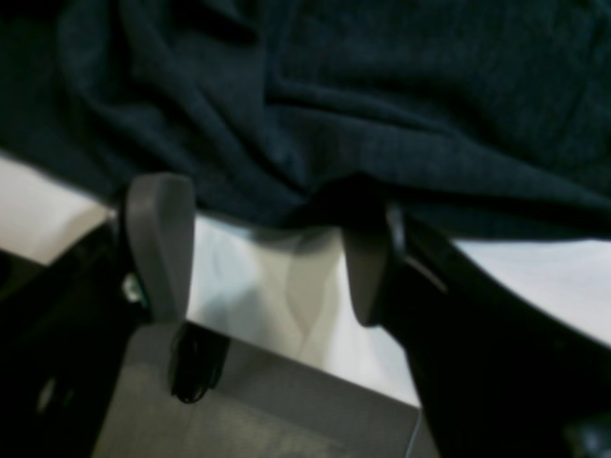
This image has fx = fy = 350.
1. Tell me the distance between the camera and the spot at (76, 170).
0.117 meters
2. Is it the spot at (371, 438) or the spot at (494, 263) that's farther from the camera?
The spot at (371, 438)
3. what depth is the spot at (202, 184) at
0.111 meters
4. If I'm looking through this camera, how far away is the spot at (1, 131)?
0.120 meters
5. What's the range from the camera to the spot at (202, 185)?
0.111 meters
6. What is the distance between the spot at (76, 170) and the spot at (371, 438), measured point to point?
0.961 meters
